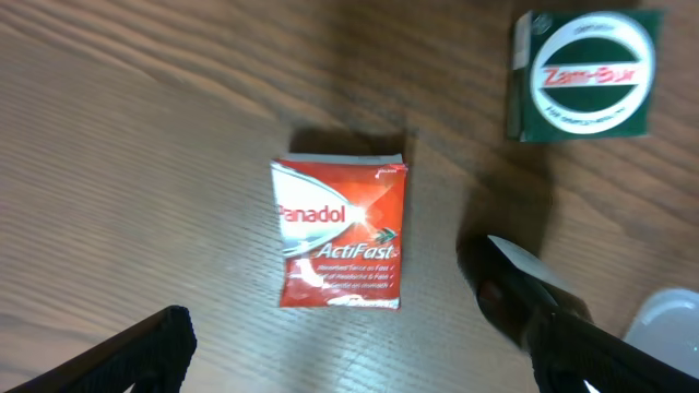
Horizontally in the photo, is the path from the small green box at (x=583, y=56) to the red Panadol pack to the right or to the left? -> Left
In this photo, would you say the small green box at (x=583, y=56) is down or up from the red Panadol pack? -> Up
